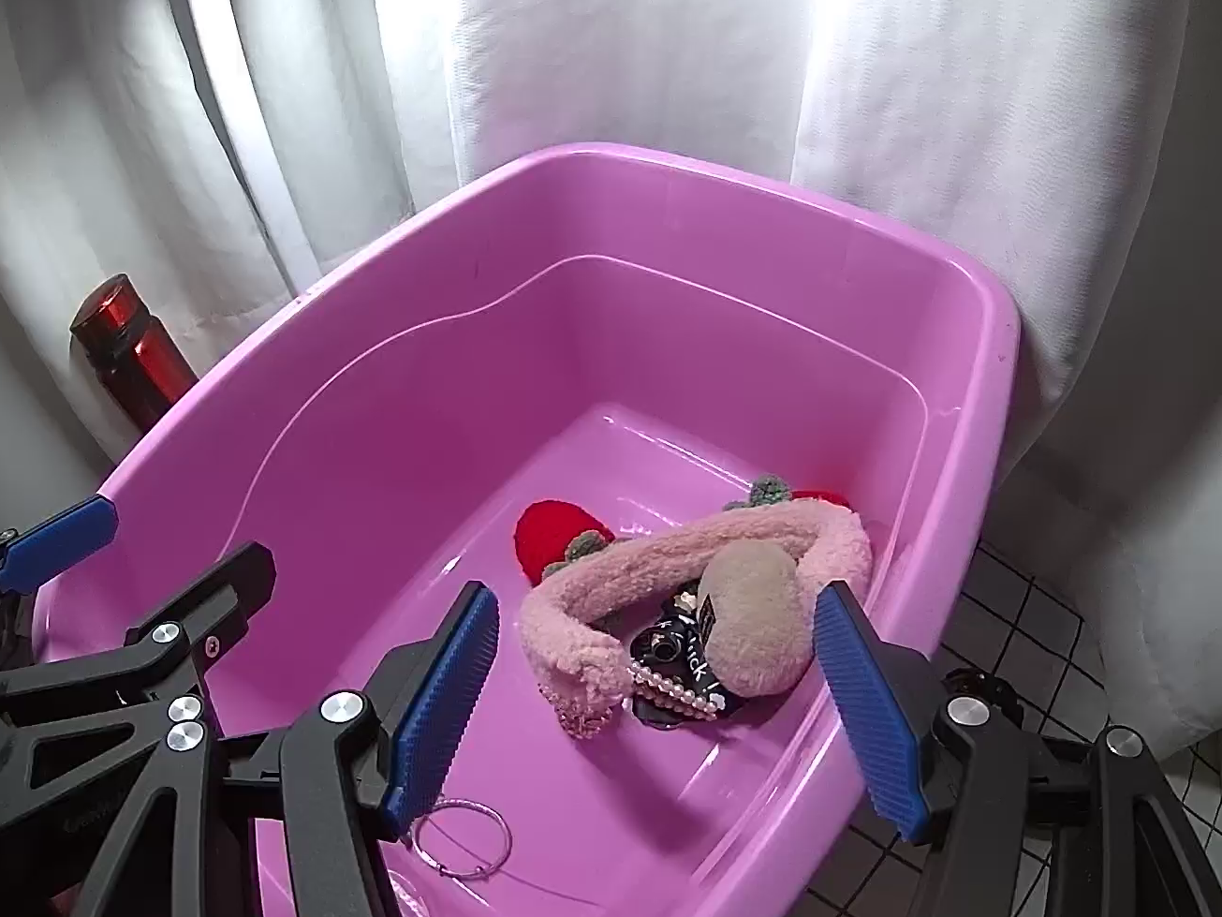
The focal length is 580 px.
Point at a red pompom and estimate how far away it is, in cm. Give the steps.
Position in the image: (547, 528)
Edges: (516, 554), (588, 513)
Apparent size = √((588 - 516)² + (554 - 513)²) = 83 px
Physical size ≈ 4.6 cm
Distance from the camera = focal length · physical size / apparent size = 580 · 4.6 / 83 = 32.1 cm
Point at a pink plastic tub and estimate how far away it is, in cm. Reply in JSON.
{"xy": [625, 333], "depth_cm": 34.0}
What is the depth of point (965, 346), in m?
0.189
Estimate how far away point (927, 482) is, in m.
0.162
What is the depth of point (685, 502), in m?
0.352
